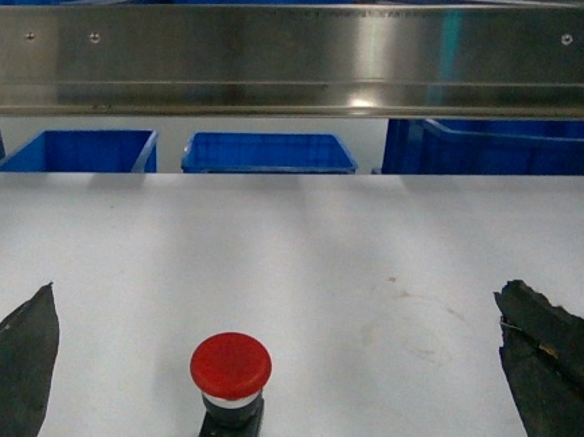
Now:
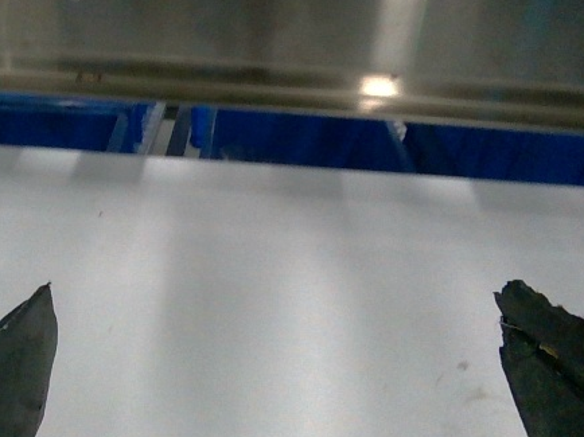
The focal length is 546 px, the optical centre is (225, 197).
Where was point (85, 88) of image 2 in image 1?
[106, 111]
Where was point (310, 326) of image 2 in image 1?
[275, 263]
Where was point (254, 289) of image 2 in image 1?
[232, 245]
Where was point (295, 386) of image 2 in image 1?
[264, 296]
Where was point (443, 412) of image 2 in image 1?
[376, 305]
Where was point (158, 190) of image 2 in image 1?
[156, 192]
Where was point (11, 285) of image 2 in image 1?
[46, 251]
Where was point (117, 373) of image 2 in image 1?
[130, 294]
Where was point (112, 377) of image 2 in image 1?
[126, 297]
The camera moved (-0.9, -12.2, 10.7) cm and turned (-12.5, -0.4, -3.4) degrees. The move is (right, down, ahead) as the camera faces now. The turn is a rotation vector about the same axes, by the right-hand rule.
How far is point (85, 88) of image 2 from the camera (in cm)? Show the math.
Match in image 1: (106, 111)
Lens distortion: small
With the camera's turn undone = (106, 111) rotated by (12.5, 0.4, 3.4) degrees = (112, -25)
Parallax in y = -25 - 88 = -113 px
Pixels from centre = -25 - 197 = -222 px
Depth = (focal length × move down - pixels from centre × move ahead) / parallax = (546 × (-12.2) - (-222) × 10.7) / (-113) = (-6661.2 - (-2375.4)) / (-113) = -4285.8 / (-113) = 37.9 cm
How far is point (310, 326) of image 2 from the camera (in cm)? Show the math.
Match in image 1: (275, 263)
Lens distortion: small
With the camera's turn undone = (275, 263) rotated by (12.5, 0.4, 3.4) degrees = (278, 146)
Parallax in y = 146 - 326 = -180 px
Pixels from centre = 146 - 197 = -51 px
Depth = (focal length × move down - pixels from centre × move ahead) / parallax = (546 × (-12.2) - (-51) × 10.7) / (-180) = (-6661.2 - (-545.7)) / (-180) = -6115.5 / (-180) = 34.0 cm
